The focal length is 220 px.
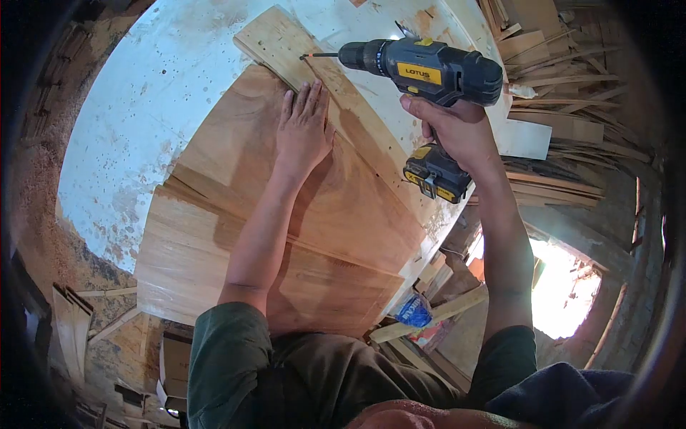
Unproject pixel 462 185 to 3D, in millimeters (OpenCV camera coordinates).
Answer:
(161, -39, 265)

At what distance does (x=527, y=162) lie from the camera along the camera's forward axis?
1.643 meters

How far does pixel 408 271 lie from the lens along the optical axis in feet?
2.711

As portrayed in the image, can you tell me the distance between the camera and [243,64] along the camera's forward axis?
0.976ft

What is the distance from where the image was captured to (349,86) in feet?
1.330

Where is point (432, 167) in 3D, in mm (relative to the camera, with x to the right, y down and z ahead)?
(124, -64, 285)

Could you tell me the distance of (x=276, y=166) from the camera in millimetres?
330

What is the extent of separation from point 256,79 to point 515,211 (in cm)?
44.1

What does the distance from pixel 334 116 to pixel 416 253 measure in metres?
0.600

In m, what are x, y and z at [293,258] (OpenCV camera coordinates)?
(-0.103, 0.092, 0.440)

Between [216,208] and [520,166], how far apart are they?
7.851 feet

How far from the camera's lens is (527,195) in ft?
5.282

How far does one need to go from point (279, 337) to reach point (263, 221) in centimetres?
37.5

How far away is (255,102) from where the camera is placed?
319 millimetres

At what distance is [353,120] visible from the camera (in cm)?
43.7

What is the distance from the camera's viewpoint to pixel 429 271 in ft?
6.096
